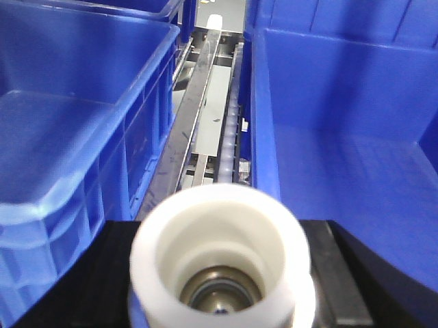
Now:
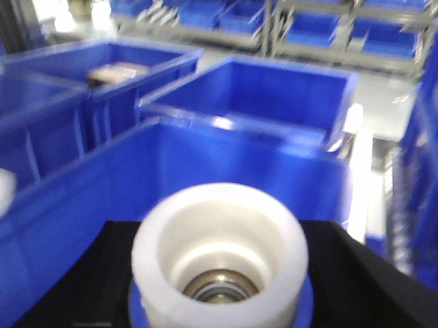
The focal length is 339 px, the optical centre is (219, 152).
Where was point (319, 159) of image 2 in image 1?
[148, 24]
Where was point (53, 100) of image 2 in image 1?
out of view
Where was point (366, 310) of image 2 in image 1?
on the gripper
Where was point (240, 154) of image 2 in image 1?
[79, 26]
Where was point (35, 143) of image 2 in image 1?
out of view
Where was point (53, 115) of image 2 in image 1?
out of view
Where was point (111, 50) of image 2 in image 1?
out of view
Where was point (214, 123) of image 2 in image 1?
out of view
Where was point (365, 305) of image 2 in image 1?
on the gripper
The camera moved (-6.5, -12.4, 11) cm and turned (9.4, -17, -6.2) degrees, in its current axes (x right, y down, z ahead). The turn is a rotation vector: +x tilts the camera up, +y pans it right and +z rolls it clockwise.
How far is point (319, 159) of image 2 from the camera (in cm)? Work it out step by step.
Same point in image 1: (148, 24)
Lens distortion: small
Corrected for the turn = (148, 24) rotated by (-9.4, 17, 6.2) degrees = (261, 85)
Shift in y = 85 - 159 = -74 px
Pixels from centre = 85 - 152 = -67 px
Depth = (focal length · move down - pixels from centre · move ahead) / shift = (339 · (-12.4) - (-67) · 11) / (-74) = (-4203.6 - (-737)) / (-74) = -3466.6 / (-74) = 46.8 cm
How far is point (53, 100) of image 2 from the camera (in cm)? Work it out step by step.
Same point in image 1: out of view, so can't triangulate
Depth ≈ 55.3 cm
